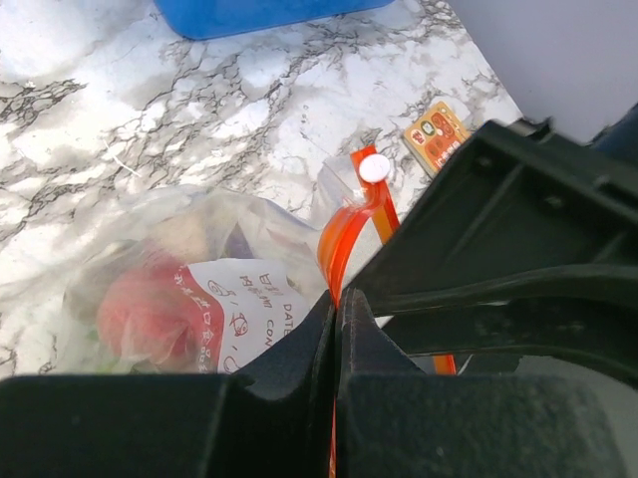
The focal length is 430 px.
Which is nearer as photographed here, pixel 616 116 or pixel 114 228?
pixel 114 228

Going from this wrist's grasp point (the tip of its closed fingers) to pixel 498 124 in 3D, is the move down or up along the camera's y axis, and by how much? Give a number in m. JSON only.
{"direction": "up", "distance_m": 0.061}

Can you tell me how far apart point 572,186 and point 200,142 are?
1.135 ft

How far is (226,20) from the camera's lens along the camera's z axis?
421 millimetres

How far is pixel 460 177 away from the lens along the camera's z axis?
0.160 metres

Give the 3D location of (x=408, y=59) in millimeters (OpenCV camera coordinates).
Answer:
(123, -246, 583)

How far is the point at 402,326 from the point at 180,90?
32.9cm

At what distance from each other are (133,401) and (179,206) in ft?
1.154

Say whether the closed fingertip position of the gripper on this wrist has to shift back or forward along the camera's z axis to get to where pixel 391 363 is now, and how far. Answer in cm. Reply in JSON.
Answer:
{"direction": "back", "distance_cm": 6.7}

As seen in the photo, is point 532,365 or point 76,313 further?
point 532,365

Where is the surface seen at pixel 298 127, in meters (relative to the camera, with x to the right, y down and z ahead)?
(-0.020, -0.118, 0.465)

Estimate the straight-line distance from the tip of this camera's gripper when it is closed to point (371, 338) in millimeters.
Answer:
52

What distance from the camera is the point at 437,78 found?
60.1 centimetres

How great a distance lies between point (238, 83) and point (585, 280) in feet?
1.315

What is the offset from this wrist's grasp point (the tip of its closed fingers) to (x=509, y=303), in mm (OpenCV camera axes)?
(78, 9, 37)

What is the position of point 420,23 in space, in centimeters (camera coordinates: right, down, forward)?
(14.8, -31.4, 61.8)

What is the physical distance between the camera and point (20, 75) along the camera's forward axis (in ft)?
1.175

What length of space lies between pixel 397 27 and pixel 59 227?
48.6 centimetres

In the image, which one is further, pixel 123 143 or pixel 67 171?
pixel 123 143

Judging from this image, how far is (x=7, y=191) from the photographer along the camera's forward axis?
0.332 m

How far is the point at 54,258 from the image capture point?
0.332 m

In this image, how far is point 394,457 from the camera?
29 mm

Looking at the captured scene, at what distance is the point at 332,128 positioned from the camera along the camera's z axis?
19.15 inches

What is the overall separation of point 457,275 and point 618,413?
0.630 metres

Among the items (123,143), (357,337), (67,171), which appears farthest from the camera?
(123,143)

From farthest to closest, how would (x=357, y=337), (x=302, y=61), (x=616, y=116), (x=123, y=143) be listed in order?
(x=616, y=116)
(x=302, y=61)
(x=123, y=143)
(x=357, y=337)

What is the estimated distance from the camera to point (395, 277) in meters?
0.155
